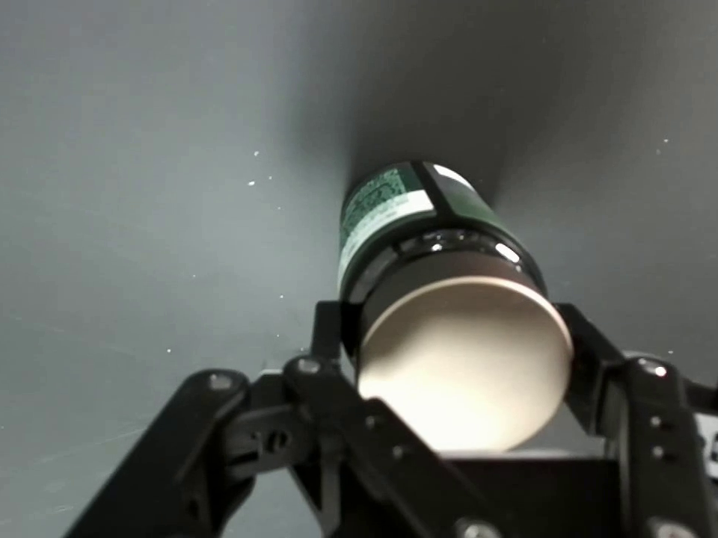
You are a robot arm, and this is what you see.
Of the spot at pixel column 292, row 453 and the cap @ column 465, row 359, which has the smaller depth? The spot at pixel column 292, row 453.
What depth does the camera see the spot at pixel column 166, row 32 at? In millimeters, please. 213 millimeters.
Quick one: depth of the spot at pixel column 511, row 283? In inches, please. I'd estimate 5.4 inches.
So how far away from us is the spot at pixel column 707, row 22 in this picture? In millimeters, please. Looks like 219 millimeters.
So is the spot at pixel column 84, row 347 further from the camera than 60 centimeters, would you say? No.
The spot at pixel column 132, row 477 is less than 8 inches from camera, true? Yes.
